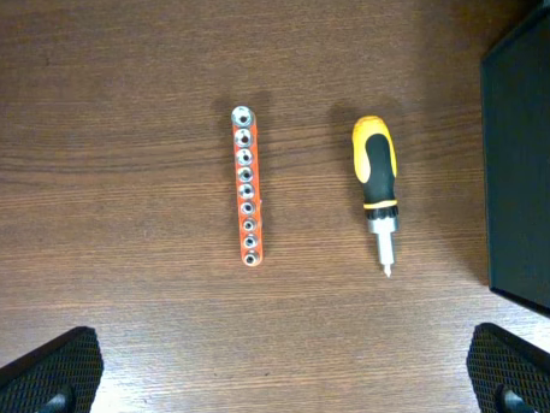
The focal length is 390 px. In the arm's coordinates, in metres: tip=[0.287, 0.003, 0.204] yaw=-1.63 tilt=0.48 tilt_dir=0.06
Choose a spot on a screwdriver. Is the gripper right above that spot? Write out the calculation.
Screwdriver: at (373, 142)
Where the gripper would land: (302, 258)
Gap right in the picture ≈ 0.049 m
Gap up in the picture ≈ 0.084 m
Picture right, in the arm's axes = (cos(yaw), sin(yaw)) = (cos(-1.63), sin(-1.63)) = (-0.059, -0.998)
Picture up, in the arm's axes = (-sin(yaw), cos(yaw)) = (0.998, -0.059)
Move = gap right * picture right + gap up * picture up = 0.049 * (-0.059, -0.998) + 0.084 * (0.998, -0.059) = (0.081, -0.054) m
Goal = tip + move = (0.287, 0.003) + (0.081, -0.054) = (0.368, -0.051) m
Distance to move = sqrt(0.081^2 + (-0.054)^2) = 0.097 m
Lined up (within 0.02 m)? 0.097 >= 0.02, so no
